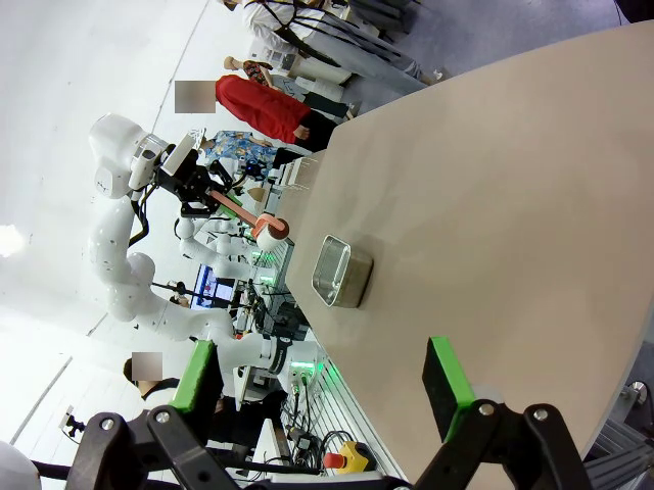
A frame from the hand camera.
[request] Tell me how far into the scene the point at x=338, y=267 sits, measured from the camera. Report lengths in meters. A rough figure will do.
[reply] 0.85 meters
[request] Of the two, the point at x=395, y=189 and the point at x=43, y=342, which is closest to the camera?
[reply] The point at x=395, y=189
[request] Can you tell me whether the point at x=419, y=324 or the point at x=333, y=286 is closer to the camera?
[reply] The point at x=419, y=324
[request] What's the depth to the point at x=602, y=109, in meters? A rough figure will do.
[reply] 0.29 meters
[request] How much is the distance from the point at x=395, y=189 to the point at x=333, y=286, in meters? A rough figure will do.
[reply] 0.27 meters
